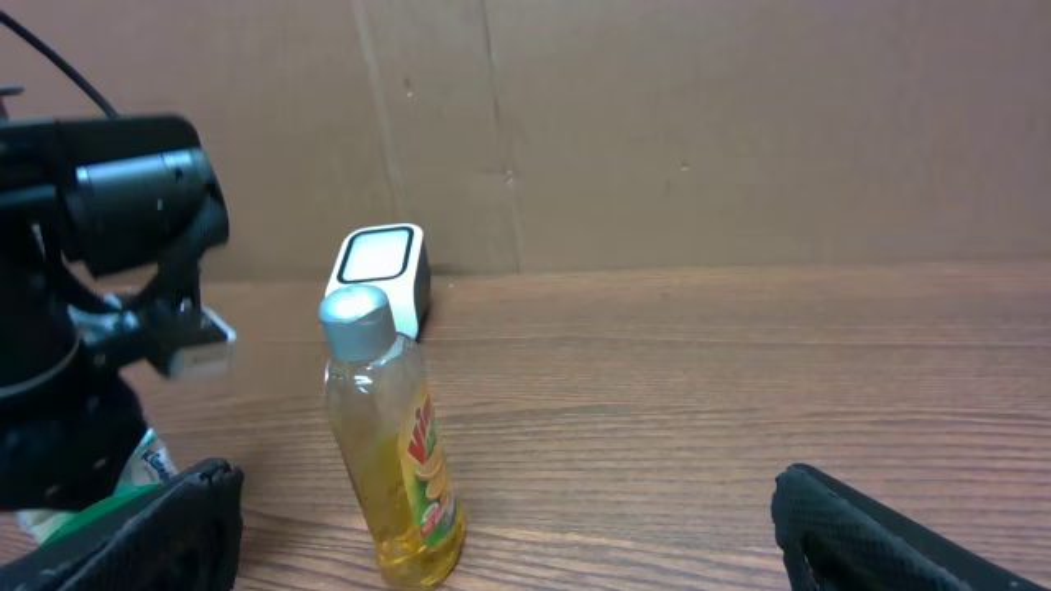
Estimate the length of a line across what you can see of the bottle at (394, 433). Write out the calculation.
Physical size: about 4.6 cm
Edges: (341, 448), (436, 423)
Size in pixels = sqrt((436 - 341)^2 + (448 - 423)^2) = 98 px
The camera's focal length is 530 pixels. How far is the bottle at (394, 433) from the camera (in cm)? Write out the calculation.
Depth = focal length * physical size / size in pixels = 530 * 4.6 / 98 = 24.9 cm
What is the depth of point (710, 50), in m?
0.511
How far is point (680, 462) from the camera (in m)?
0.341
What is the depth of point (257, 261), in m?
0.745
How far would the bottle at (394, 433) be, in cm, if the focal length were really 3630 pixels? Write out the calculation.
Depth = focal length * physical size / size in pixels = 3630 * 4.6 / 98 = 170.4 cm
